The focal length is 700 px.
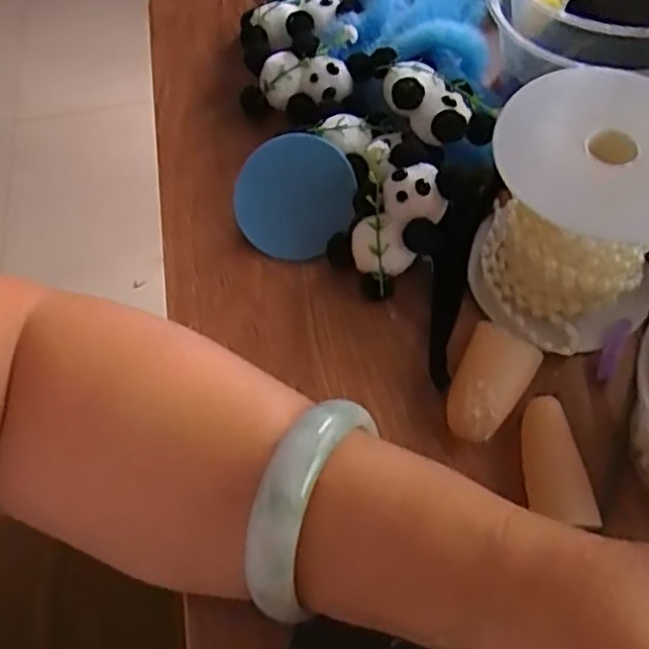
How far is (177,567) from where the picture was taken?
24.4 cm

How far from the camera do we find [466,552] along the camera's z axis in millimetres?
194

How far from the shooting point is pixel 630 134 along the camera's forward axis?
247mm

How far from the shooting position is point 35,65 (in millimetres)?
1349

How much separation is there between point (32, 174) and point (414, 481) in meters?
1.415

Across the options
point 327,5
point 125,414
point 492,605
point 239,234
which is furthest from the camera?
point 327,5

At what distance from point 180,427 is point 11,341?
73mm

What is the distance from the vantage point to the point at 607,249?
0.261m

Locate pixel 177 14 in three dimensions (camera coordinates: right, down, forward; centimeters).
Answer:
(-8.8, -18.5, 40.3)

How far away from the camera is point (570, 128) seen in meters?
0.250

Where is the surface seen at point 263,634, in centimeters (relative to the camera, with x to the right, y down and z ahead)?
(-2.1, 10.4, 24.6)

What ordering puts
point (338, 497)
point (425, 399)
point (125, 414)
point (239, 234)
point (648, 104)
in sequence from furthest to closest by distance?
point (239, 234), point (425, 399), point (648, 104), point (125, 414), point (338, 497)

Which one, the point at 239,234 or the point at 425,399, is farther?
the point at 239,234

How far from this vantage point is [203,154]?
0.359m

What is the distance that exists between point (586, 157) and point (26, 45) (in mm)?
1421

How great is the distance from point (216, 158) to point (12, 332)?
0.153 m

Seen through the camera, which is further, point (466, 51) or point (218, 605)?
point (466, 51)

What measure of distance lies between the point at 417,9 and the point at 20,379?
266 mm

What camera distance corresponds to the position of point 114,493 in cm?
23.6

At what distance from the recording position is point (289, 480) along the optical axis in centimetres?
20.9

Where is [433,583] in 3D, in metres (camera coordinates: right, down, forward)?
(0.029, 0.070, 0.200)

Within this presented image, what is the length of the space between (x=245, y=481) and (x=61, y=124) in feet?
4.257
